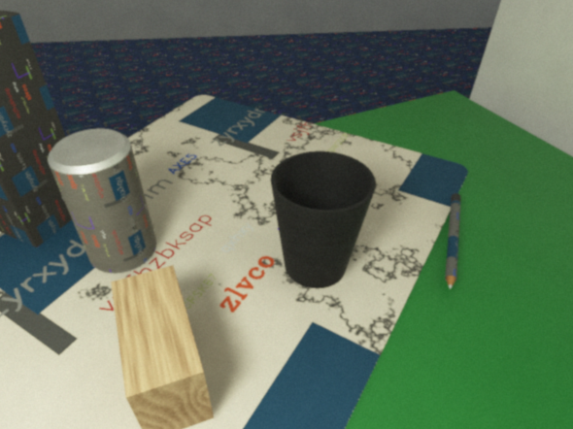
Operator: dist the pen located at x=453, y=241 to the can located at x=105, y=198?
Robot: ~32.1 centimetres
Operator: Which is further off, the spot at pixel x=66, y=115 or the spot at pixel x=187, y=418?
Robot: The spot at pixel x=66, y=115 is farther.
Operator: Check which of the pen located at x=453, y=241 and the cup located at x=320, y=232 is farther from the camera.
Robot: The more distant is the pen.
